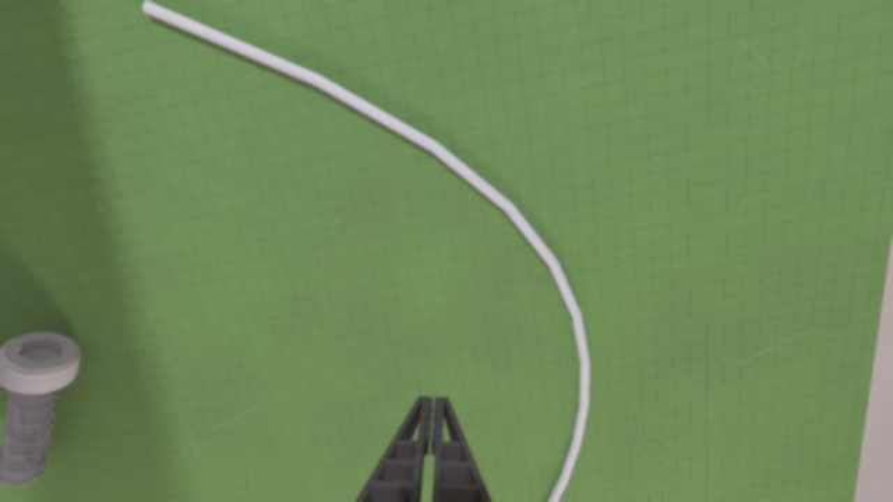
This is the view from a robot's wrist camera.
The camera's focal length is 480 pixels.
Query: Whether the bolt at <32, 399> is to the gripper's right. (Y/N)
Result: N
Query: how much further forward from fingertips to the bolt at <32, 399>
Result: 5.6 centimeters
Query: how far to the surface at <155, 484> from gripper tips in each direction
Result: left 16.9 centimeters; down 12.5 centimeters; forward 7.8 centimeters
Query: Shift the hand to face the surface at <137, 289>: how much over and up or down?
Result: left 15.0 centimeters; up 0.2 centimeters
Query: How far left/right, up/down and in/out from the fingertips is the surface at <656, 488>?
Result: right 12.0 centimeters; down 11.6 centimeters; forward 7.4 centimeters
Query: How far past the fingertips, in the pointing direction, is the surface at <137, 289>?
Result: 7.9 centimeters
